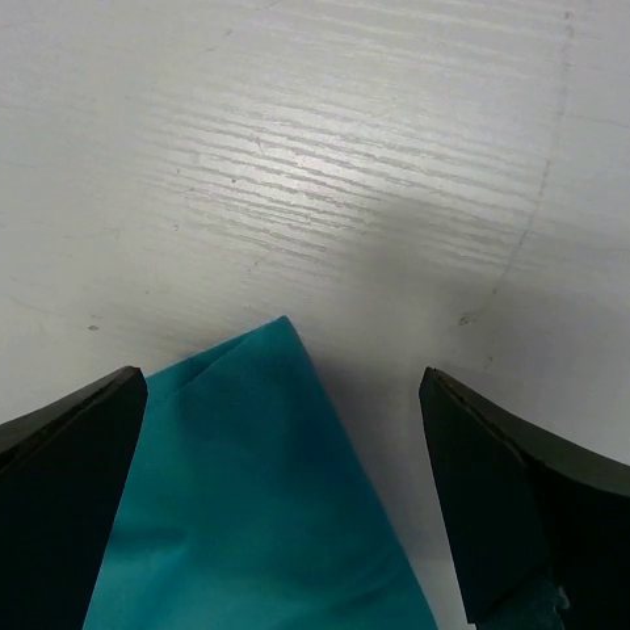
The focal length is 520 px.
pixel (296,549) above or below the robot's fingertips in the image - Below
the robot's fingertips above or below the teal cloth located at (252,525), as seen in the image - Above
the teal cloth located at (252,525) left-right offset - Left by 1cm
